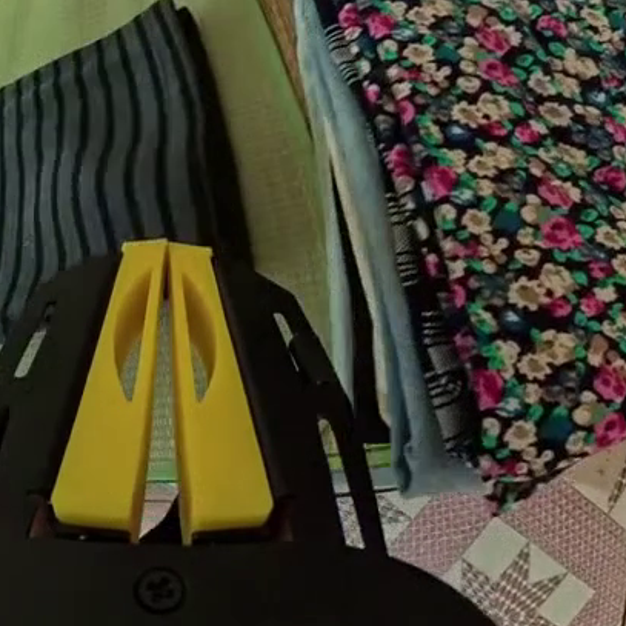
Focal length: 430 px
Operator: what depth is the point at (402, 88) at
Answer in centimetres. Just the number.
Robot: 19.2
Operator: what depth is the point at (402, 582) at
Answer in centimetres. Just the number.
Robot: 5.6
Operator: what depth is the point at (486, 331) at
Answer in centimetres. Just the number.
Robot: 17.9
Operator: what depth is the point at (276, 82) at
Answer in centimetres. Just the number.
Robot: 28.6
Operator: what depth is the point at (546, 331) at
Answer in centimetres. Just the number.
Robot: 17.8
Operator: what depth is the point at (223, 419) at
Answer in centimetres. Just the number.
Robot: 7.5
Operator: Camera distance of the point at (143, 159)? Answer in centimetres. Just the number.
Robot: 27.0
Operator: If I drew a straight line from the point at (143, 159) to the point at (402, 582), how long would it be? Answer in centimetres. Just the number.
Robot: 28.8
